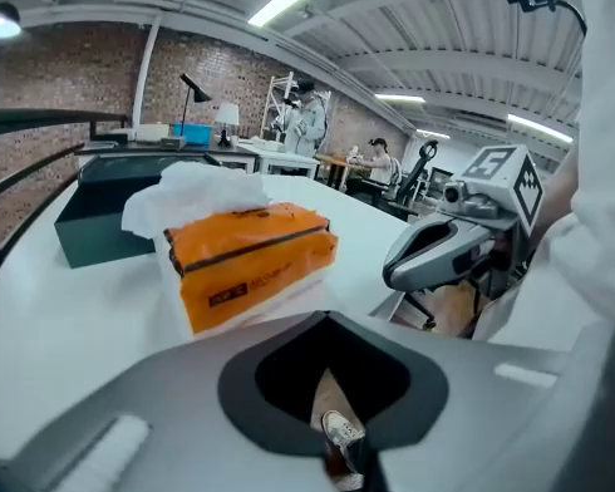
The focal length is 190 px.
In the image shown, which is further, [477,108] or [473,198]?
[477,108]

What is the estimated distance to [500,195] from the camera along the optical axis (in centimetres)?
10.9

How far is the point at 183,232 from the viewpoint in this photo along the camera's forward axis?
4.17 inches

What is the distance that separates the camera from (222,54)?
2017mm

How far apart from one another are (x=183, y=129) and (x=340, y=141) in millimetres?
4172

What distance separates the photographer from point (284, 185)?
1.904ft

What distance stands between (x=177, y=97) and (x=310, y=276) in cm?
359.4

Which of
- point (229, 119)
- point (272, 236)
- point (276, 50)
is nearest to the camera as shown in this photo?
point (272, 236)

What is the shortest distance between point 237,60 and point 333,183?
2.689 m

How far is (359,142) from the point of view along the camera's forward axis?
474.6cm

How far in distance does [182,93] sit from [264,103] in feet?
4.646

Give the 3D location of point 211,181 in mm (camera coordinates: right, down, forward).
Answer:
(-62, -40, 111)

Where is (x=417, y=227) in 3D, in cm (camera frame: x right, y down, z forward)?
(12.5, -1.8, 19.4)

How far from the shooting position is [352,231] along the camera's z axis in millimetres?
359

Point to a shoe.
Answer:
(339, 432)

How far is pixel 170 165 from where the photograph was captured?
0.286m

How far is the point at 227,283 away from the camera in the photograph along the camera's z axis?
0.374 feet

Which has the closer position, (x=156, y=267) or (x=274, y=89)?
(x=156, y=267)
